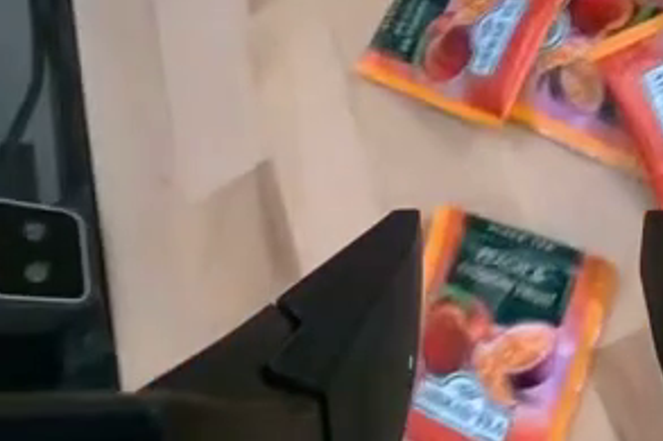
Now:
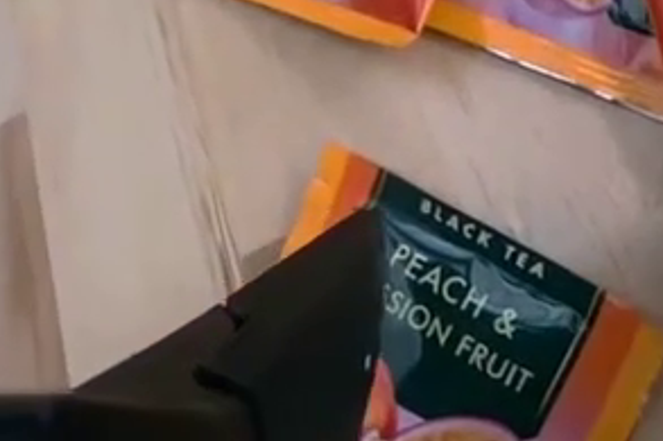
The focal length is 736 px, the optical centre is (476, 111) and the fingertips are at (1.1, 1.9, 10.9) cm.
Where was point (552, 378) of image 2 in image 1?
[563, 296]
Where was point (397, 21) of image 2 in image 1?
[492, 113]
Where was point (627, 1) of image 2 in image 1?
[606, 108]
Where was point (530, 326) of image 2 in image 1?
[550, 275]
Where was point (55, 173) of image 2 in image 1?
[293, 193]
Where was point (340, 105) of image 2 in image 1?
[462, 159]
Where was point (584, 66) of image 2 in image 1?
[584, 140]
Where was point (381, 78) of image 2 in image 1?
[481, 143]
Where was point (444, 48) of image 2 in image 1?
[515, 128]
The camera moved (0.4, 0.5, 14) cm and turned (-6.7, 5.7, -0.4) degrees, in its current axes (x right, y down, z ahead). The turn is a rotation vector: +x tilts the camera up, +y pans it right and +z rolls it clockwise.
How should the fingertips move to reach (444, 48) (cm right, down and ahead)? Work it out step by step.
Match in image 1: (515, 128)
Lens distortion: small
Corrected for the turn = (515, 128) rotated by (6.7, -5.7, 0.4) degrees = (442, 42)
Parallax in y = 42 - 48 = -6 px, too small to triangulate
Depth ≈ 11.2 cm
Right of the camera = (x - centre x) · depth / focal length = (444 - 476) · 11.2 / 736 = -0.5 cm
Down from the camera = (y - centre y) · depth / focal length = (48 - 111) · 11.2 / 736 = -1.0 cm
Offset = (right, down, depth) - fingertips = (-0.5, -1.0, 11.2) - (1.1, 1.9, 10.9) = (-1.6, -2.9, 0.3) cm
If I closed now, would that point be between the fingertips? no
